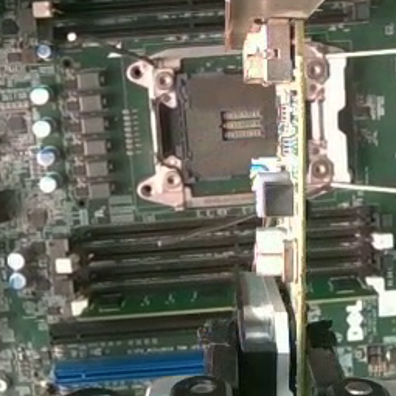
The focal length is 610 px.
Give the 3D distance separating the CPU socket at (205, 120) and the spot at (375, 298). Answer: About 12.3 centimeters, straight-line.
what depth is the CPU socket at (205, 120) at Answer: It's 28.7 centimeters away.
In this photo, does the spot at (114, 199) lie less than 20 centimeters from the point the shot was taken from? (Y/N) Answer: N
